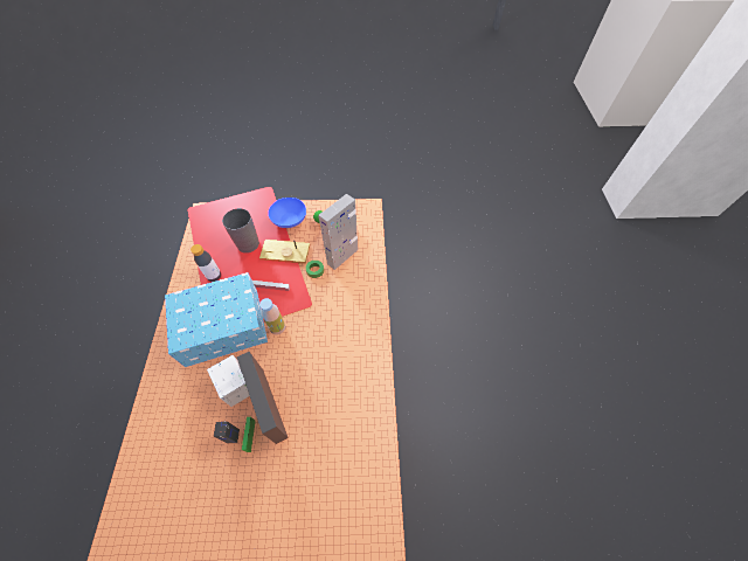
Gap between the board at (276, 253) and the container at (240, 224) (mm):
18
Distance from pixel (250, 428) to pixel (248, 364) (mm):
158
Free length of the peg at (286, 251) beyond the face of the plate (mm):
8
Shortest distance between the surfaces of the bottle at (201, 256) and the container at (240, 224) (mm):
83
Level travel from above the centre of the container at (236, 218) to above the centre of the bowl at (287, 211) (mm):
159
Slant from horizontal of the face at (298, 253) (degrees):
2
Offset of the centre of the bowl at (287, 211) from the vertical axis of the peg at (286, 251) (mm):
147
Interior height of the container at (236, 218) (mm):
115
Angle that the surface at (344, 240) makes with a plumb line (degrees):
0
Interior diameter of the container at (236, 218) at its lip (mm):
81
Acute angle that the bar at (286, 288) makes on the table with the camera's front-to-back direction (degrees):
83
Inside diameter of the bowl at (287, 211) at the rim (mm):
122
